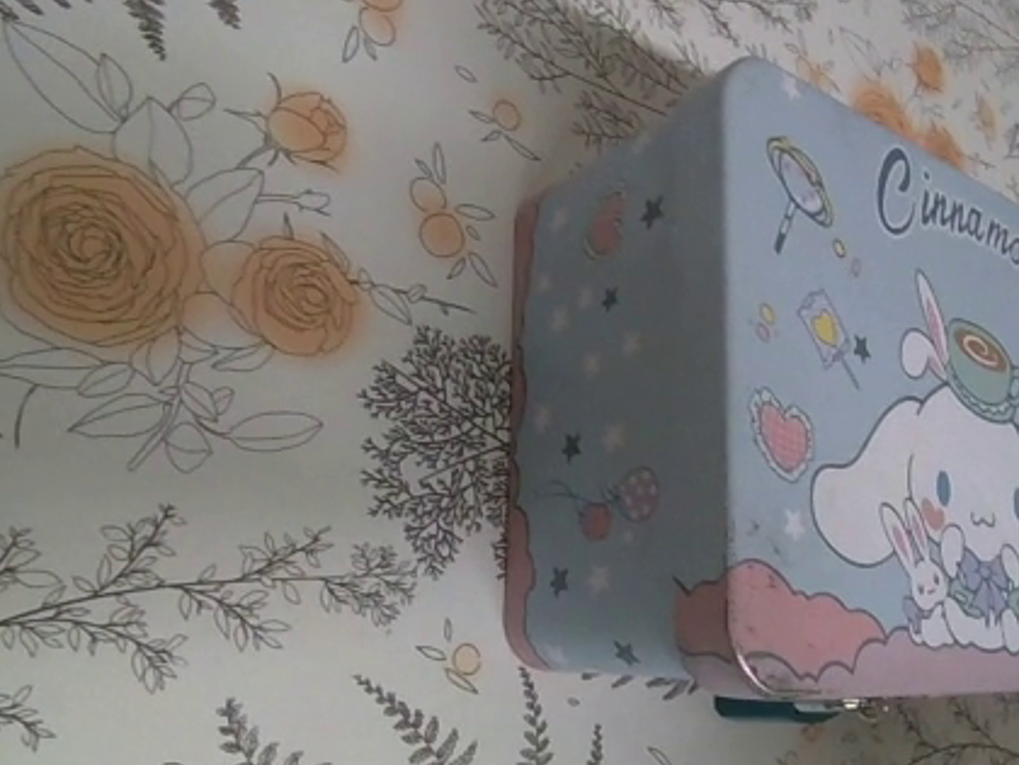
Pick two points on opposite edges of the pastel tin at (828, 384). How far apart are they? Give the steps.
True size ≈ 12.7 cm
Opposite edges: (818, 697), (837, 103)
Size in pixels = √((837 − 818)² + (697 − 103)²) = 594 px
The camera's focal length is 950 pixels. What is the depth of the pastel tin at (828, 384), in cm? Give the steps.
Depth = focal length × true size / size in pixels = 950 × 12.7 / 594 = 20.3 cm
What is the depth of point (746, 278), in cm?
18.1
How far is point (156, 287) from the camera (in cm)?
18.8
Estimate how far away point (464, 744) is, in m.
0.218
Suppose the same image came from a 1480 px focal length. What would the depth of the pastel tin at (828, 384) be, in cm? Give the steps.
Depth = focal length × true size / size in pixels = 1480 × 12.7 / 594 = 31.6 cm
